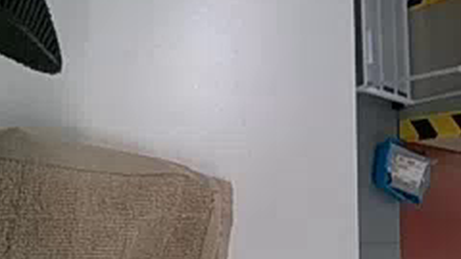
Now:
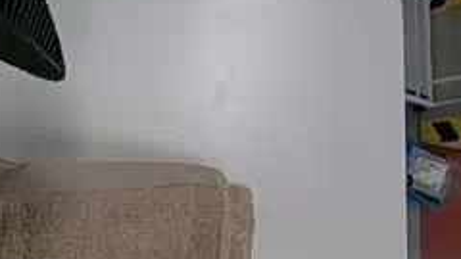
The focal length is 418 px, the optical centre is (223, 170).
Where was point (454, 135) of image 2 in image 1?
[432, 132]
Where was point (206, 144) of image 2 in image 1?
[106, 115]
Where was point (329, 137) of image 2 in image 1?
[264, 114]
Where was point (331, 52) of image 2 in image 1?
[267, 21]
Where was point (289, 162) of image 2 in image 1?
[213, 139]
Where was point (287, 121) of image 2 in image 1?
[211, 94]
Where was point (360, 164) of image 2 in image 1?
[301, 145]
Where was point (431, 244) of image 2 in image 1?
[410, 243]
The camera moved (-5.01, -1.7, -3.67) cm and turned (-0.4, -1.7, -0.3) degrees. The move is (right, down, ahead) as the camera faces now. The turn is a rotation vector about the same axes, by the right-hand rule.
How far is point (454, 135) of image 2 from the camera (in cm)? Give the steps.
Match in image 1: (432, 132)
Lens distortion: small
Corrected for the turn = (432, 132) rotated by (0.4, 1.7, 0.3) degrees = (448, 130)
Disparity in x = 448 - 454 = -6 px, too small to triangulate
Depth by eye ≈ 192.3 cm
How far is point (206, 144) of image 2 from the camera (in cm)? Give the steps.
Match in image 1: (106, 115)
Lens distortion: small
Corrected for the turn = (106, 115) rotated by (0.4, 1.7, 0.3) degrees = (119, 112)
Disparity in x = 119 - 206 = -87 px
Pixels from centre = 119 - 223 = -104 px
Depth = (focal length * move right - pixels from centre * move ahead) / disparity = (418 * (-5.01) - (-104) * (-3.67)) / (-87) = (-2094.18 - 381.68) / (-87) = -2475.86 / (-87) = 28.5 cm
